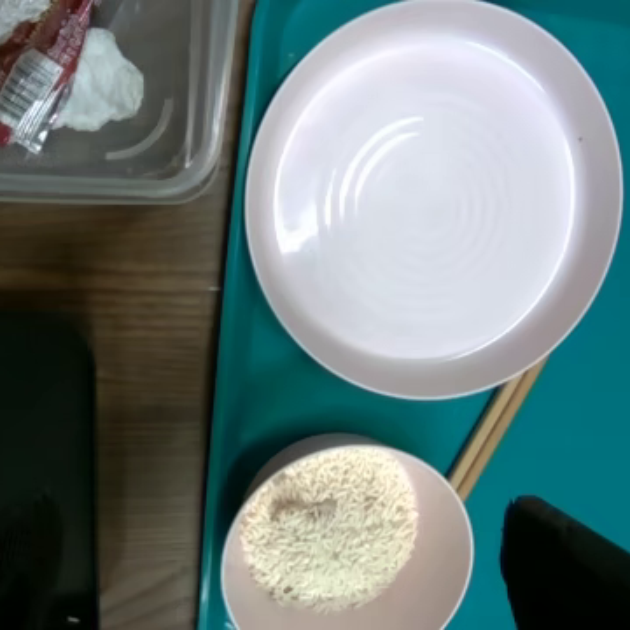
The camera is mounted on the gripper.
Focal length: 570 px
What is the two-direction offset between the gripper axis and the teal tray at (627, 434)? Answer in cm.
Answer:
right: 19.8, then down: 13.3
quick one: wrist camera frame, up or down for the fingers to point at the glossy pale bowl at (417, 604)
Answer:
down
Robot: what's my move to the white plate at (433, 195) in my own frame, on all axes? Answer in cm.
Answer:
right: 7.3, then up: 0.2, then forward: 20.9
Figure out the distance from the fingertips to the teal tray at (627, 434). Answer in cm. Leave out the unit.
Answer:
30.7
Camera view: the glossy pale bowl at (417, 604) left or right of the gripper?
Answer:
right
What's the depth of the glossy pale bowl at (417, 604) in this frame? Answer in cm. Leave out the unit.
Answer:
28.8
